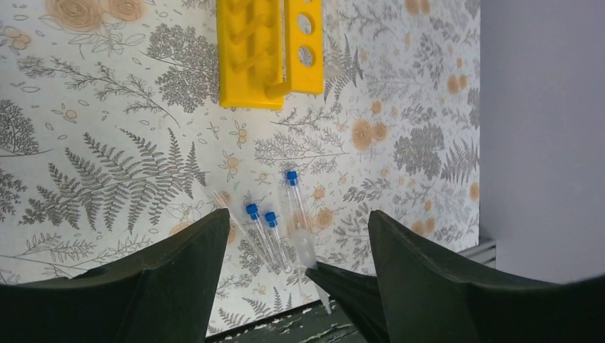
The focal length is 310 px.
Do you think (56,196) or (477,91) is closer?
(56,196)

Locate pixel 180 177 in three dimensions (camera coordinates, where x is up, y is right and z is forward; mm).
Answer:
(-3, -131, 324)

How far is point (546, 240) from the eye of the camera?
2.136 feet

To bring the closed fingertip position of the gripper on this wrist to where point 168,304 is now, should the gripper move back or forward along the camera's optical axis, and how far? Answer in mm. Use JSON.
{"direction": "back", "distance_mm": 68}

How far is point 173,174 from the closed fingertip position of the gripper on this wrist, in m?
0.218

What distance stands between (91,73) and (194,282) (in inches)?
10.55

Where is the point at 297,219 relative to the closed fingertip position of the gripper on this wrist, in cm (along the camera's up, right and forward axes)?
(-4.0, -0.6, 26.1)

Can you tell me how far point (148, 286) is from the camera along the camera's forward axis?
71mm

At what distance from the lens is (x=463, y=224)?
2.144ft

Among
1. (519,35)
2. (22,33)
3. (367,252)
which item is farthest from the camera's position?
(519,35)

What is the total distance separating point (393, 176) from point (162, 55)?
0.382m

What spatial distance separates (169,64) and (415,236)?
0.306m

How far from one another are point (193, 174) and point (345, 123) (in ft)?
0.757

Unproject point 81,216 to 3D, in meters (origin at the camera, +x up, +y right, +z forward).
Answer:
(-0.038, -0.202, 0.275)

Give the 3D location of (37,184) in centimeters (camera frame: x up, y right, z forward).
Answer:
(-0.8, -22.6, 25.7)

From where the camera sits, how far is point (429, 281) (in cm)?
7.9

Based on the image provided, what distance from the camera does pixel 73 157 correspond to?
0.271 m

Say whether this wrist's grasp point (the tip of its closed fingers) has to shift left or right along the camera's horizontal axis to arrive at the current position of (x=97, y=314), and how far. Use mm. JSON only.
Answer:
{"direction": "left", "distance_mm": 34}

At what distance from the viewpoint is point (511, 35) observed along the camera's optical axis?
676 millimetres

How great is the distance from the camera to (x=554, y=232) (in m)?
0.639

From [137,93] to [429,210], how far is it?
51.5 cm

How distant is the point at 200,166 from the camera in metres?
0.335

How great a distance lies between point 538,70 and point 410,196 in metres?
0.411

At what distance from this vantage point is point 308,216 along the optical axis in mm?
421

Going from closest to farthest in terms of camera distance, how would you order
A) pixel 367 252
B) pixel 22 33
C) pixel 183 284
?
pixel 183 284, pixel 22 33, pixel 367 252

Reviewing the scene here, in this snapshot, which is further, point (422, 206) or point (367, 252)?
point (422, 206)

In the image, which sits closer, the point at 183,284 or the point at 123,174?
the point at 183,284
